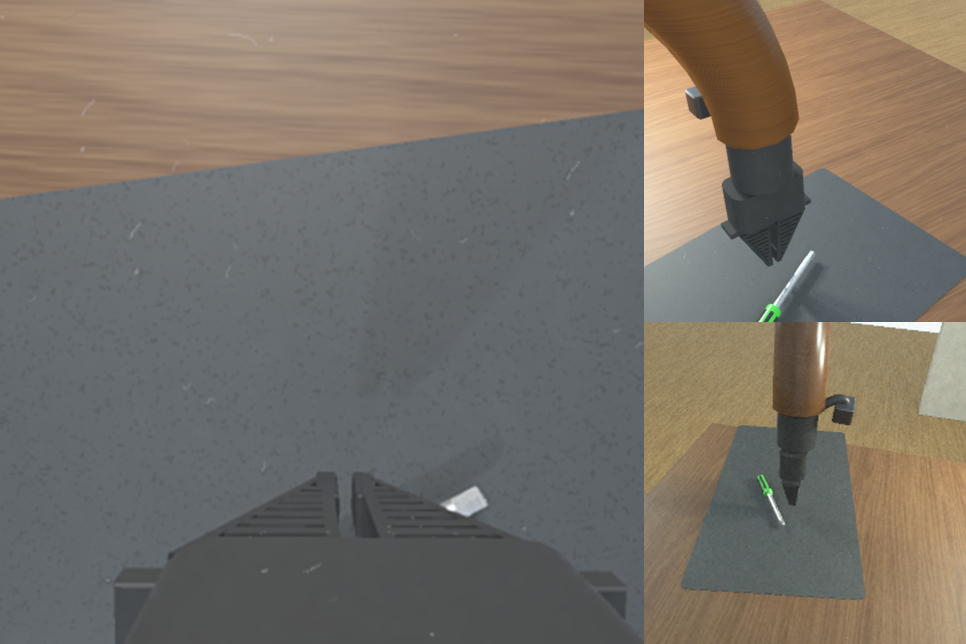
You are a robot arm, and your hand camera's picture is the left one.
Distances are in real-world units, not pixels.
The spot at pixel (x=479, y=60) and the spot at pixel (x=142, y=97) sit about 11.4 centimeters from each other.
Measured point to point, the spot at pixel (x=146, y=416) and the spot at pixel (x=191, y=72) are 11.9 centimeters apart.
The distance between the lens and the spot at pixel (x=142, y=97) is 17.6 centimeters.
